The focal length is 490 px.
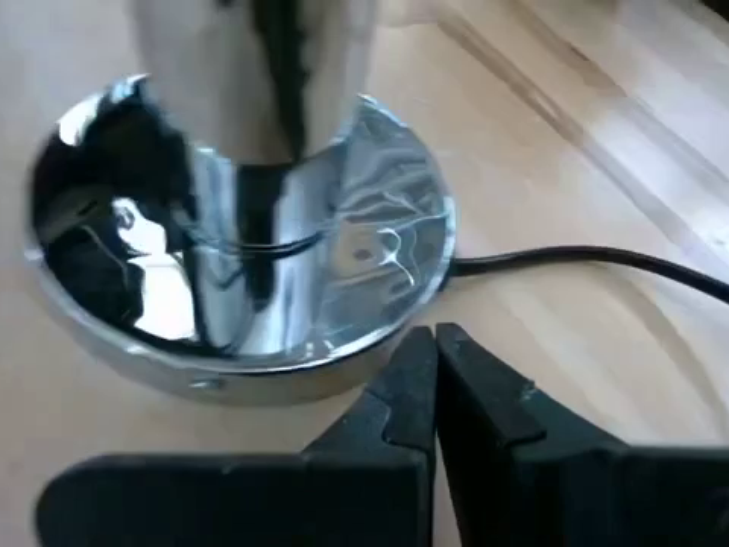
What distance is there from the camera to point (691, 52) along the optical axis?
26.2cm

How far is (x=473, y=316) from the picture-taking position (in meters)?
0.134

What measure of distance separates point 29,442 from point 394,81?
0.164 m

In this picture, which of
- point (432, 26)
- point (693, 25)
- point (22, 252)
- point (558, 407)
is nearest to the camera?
point (558, 407)

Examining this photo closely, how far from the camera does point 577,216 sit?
6.59 inches

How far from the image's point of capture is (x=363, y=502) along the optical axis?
1.37 inches

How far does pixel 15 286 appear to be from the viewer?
118 millimetres

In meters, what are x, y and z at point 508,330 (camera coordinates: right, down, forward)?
(0.039, 0.016, 0.133)

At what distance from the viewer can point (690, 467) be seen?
1.31 inches

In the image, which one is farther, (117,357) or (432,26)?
(432,26)

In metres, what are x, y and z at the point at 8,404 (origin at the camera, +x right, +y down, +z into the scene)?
(-0.072, 0.027, 0.102)

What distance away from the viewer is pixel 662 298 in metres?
0.150

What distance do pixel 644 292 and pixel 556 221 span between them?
3.6cm

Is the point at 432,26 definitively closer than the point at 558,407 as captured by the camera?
No

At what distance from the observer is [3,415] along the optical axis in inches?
3.99

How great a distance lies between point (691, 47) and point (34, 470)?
1.117 feet

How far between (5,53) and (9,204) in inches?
2.41
